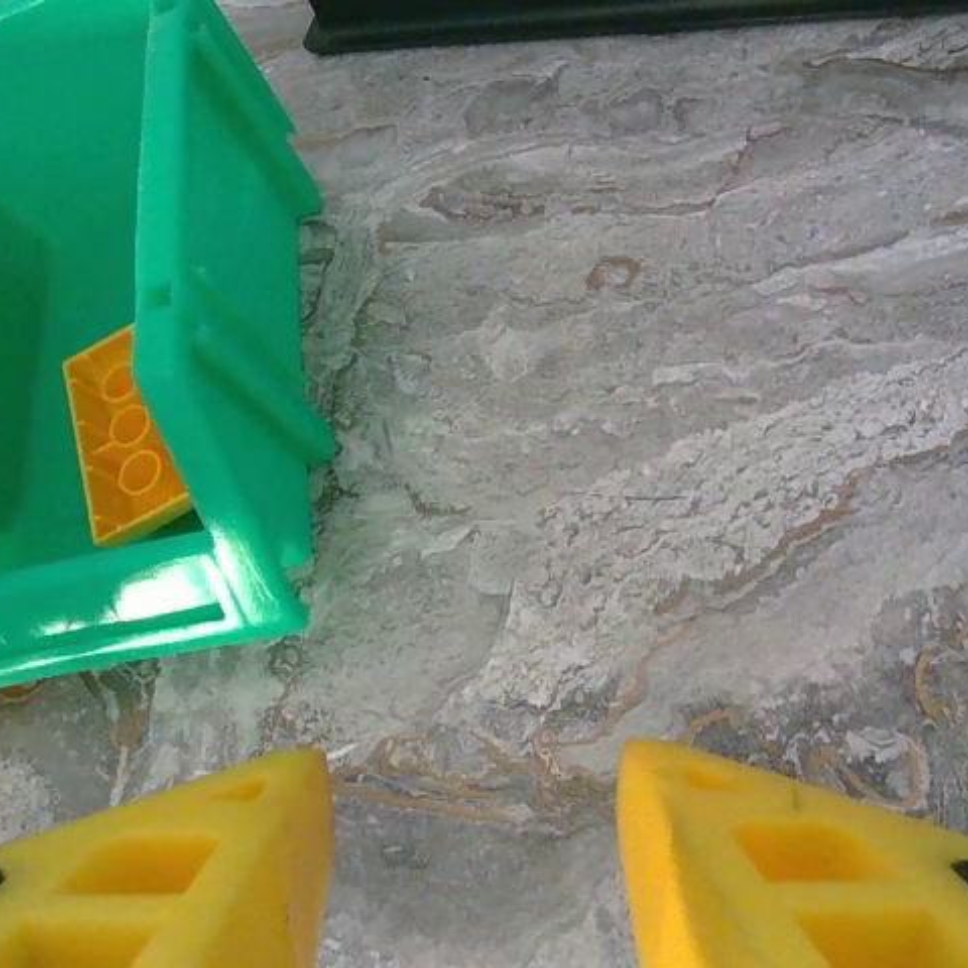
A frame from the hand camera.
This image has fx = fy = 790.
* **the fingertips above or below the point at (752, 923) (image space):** Above.
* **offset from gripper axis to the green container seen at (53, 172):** 136 mm to the left / 55 mm up.
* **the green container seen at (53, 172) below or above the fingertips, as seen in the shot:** Above.
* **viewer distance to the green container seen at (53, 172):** 257 mm.
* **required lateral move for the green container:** Left.
